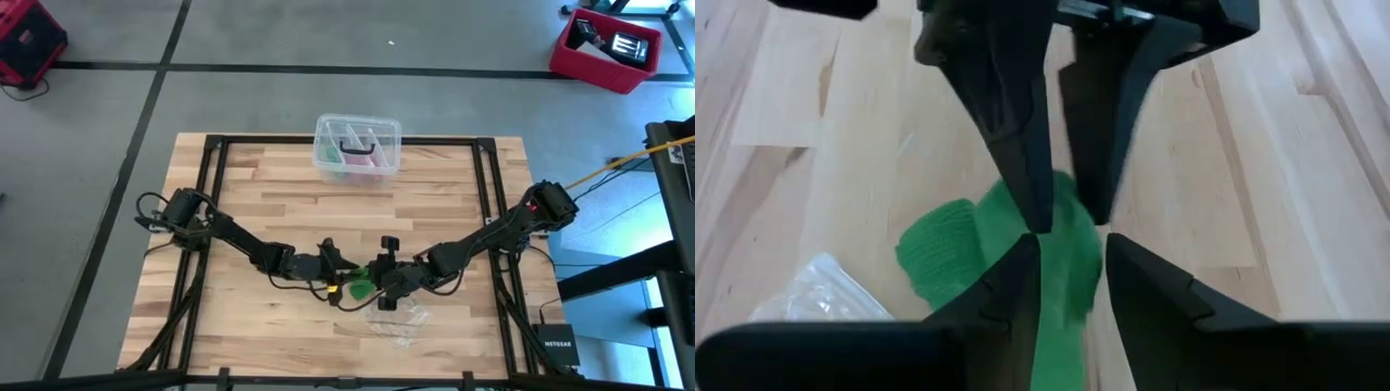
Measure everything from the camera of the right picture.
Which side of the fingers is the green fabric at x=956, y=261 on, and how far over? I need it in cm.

Left: 4.5 centimetres.

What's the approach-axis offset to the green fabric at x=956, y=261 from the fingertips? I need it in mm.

28 millimetres.

